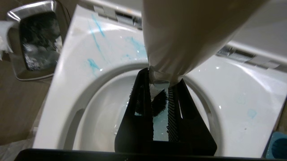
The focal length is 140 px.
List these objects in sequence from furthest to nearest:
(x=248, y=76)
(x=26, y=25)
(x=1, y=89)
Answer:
(x=1, y=89)
(x=26, y=25)
(x=248, y=76)

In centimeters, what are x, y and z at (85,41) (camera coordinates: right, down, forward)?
(-10.5, -7.1, 25.8)

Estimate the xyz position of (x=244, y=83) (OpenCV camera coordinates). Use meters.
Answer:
(0.169, 0.005, 0.241)

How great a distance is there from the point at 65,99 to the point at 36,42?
1.023 ft

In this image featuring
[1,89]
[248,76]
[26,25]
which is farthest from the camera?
[1,89]

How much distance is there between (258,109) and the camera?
23.8 centimetres

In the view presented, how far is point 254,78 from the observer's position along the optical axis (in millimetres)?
240

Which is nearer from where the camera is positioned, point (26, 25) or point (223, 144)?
point (223, 144)

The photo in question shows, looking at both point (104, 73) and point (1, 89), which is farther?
point (1, 89)

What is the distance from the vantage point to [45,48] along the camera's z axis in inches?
18.06

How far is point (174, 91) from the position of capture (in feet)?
0.331

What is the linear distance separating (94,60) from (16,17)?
1.087 feet

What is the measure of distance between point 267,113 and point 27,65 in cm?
57.2

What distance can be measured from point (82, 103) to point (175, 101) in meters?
0.231

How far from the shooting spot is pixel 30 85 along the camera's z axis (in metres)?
0.590

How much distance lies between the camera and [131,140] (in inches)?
2.83

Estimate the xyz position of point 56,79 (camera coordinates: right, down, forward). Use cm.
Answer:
(-15.7, -0.2, 25.7)

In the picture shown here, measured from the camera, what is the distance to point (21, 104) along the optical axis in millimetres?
580

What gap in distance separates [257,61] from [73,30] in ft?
1.036

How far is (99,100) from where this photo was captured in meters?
0.331

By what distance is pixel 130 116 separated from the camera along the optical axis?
0.273ft

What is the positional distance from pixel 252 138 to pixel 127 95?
27.1cm

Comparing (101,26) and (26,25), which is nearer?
(101,26)
